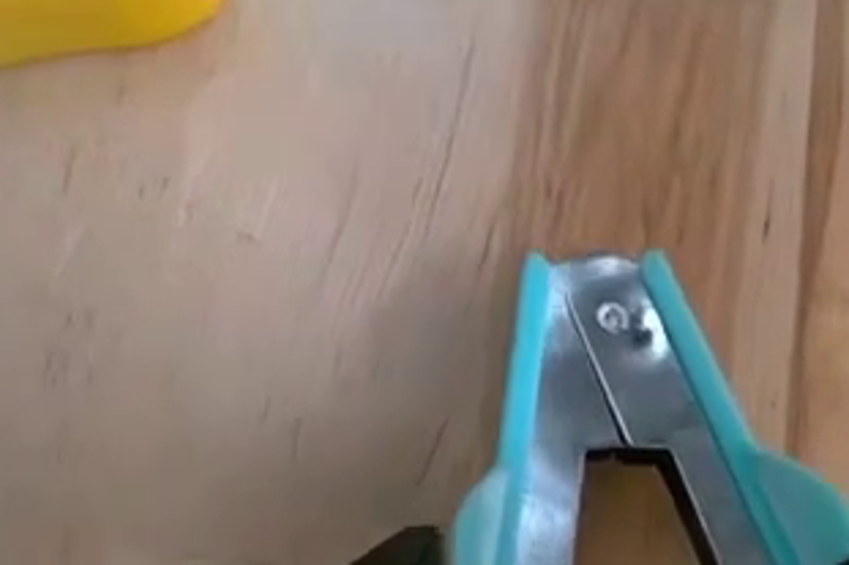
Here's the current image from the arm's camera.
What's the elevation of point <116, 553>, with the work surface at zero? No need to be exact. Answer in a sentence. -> Its height is 0.00 metres.
